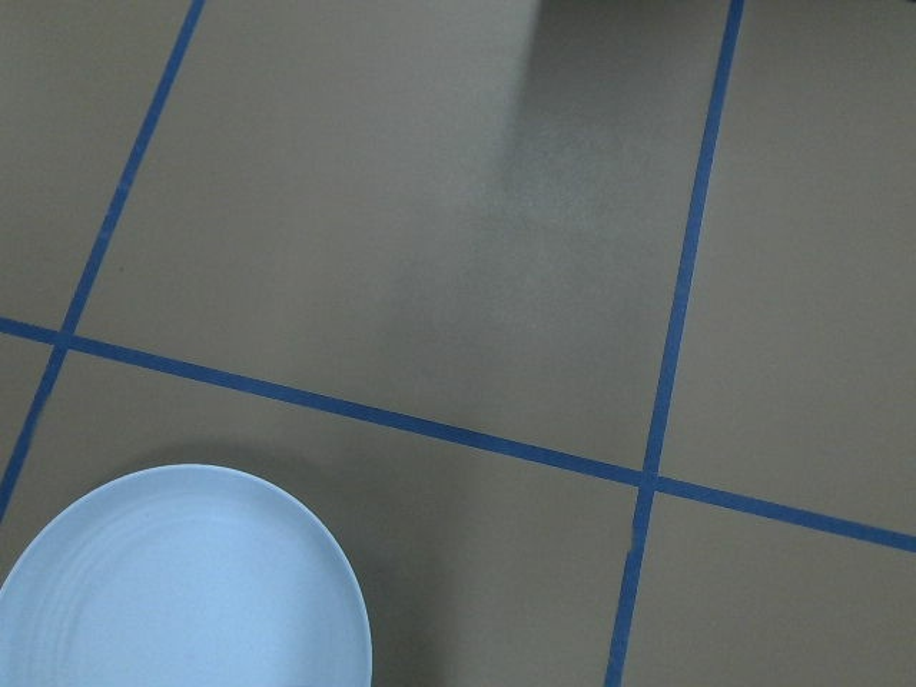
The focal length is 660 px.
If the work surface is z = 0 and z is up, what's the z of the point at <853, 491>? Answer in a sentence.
It's 0.000 m up.

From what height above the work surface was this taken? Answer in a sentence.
The camera is at 0.439 m.

